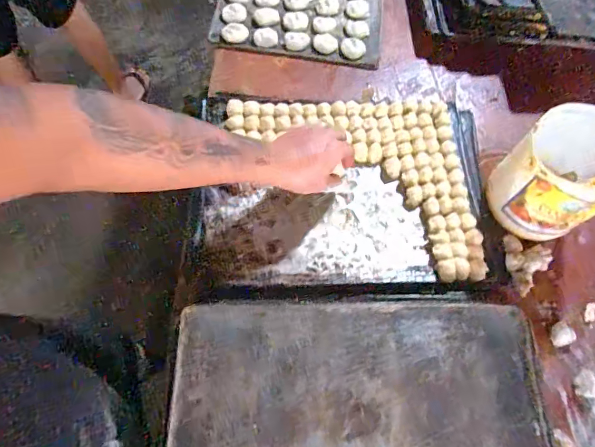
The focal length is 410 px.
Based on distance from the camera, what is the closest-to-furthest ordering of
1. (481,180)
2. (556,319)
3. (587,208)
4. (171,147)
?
(171,147)
(587,208)
(556,319)
(481,180)

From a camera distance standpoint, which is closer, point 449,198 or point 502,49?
point 449,198

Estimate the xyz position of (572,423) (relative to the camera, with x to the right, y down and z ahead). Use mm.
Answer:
(361, 262, 525)

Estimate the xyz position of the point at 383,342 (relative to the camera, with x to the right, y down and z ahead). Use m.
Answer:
(0.113, 0.153, 0.529)

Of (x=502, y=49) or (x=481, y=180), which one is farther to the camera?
(x=502, y=49)

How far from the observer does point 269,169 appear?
1.659 ft

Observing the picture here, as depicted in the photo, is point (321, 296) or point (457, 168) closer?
point (321, 296)

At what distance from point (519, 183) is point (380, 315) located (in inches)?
10.27

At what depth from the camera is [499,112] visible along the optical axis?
731mm

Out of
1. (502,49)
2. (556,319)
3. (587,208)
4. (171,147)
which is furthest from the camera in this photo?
(502,49)

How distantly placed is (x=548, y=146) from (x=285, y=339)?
18.50 inches

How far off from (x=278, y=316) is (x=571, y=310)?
0.43 metres

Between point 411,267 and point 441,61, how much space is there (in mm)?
436

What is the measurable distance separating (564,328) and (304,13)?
716 millimetres

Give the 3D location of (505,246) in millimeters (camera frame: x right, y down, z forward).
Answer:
(316, 34, 602)

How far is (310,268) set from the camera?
596 mm

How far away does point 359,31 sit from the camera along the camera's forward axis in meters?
0.79

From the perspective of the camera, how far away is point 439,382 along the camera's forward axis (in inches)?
19.97

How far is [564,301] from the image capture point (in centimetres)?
58.6

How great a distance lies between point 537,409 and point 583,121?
0.39 metres

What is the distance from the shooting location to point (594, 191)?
47.7 cm

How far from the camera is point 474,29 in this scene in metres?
0.74

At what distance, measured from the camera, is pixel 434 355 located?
520 mm
